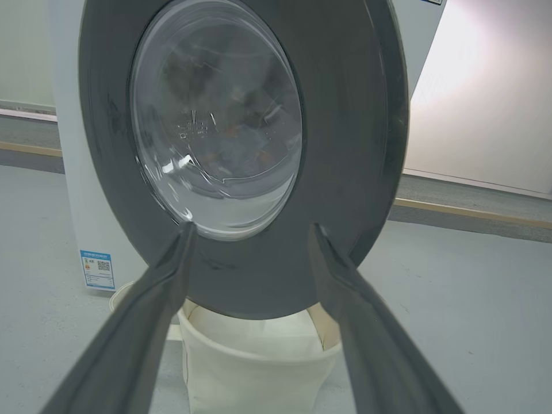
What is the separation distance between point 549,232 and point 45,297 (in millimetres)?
2084

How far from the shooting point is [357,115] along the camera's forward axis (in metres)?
0.228

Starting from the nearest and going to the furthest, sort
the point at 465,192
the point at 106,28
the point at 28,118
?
1. the point at 106,28
2. the point at 28,118
3. the point at 465,192

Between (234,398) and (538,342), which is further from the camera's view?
(538,342)

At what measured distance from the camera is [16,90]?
1.108 meters

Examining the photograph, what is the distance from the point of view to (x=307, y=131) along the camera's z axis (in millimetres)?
261

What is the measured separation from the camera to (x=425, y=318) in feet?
2.648

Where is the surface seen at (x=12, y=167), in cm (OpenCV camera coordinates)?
(-114.8, -17.3, 111.7)

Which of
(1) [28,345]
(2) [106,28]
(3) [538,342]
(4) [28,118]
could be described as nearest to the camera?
(2) [106,28]

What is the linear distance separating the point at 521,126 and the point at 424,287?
1184 millimetres

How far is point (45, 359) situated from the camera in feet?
1.647

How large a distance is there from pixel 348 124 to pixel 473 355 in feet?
2.605

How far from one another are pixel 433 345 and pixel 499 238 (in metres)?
0.951

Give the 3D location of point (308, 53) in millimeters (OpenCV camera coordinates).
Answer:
(29, -135, 240)

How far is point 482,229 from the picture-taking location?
1.426 meters

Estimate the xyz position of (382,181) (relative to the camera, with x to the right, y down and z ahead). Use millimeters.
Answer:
(86, -21, 228)

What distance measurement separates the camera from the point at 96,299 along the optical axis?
25.26 inches

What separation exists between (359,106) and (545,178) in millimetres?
2017

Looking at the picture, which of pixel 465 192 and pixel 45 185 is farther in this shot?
pixel 465 192

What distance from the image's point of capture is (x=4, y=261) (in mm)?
681

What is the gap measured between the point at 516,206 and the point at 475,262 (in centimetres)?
65.0

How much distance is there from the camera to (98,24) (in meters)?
0.355

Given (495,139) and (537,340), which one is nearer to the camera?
(537,340)
